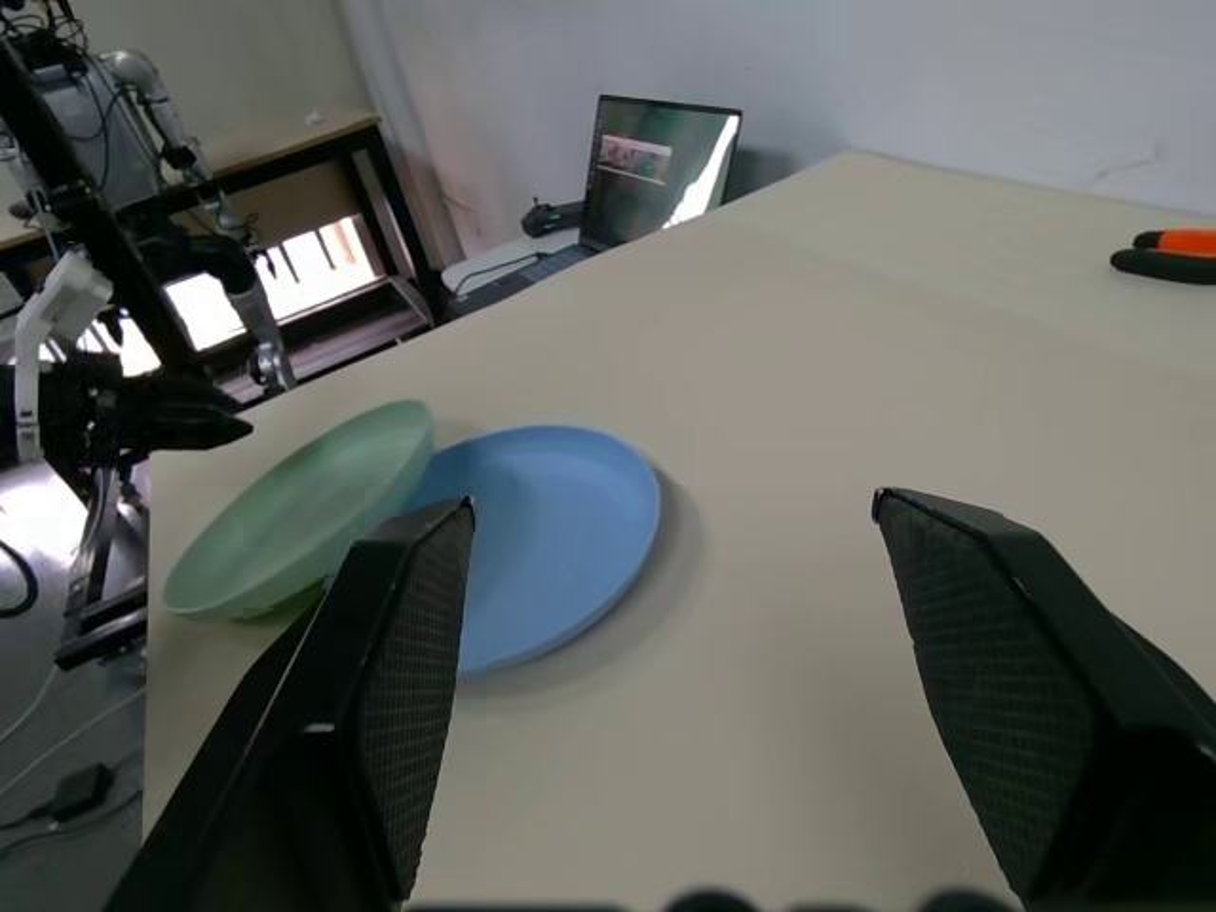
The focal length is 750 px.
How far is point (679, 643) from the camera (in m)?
0.324
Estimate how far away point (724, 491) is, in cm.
39.4
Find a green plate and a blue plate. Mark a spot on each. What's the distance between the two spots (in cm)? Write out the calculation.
Green plate: pixel (285, 536), depth ≈ 46.4 cm
Blue plate: pixel (563, 494), depth ≈ 41.2 cm
Gap in the image plane ≈ 17.7 cm
Depth gap = 46.4 - 41.2 = 5.2 cm
Straight-line distance = sqrt(gap in the image plane^2 + depth gap^2) = sqrt(17.7^2 + 5.2^2) = 18.4 cm
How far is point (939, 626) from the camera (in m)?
0.087
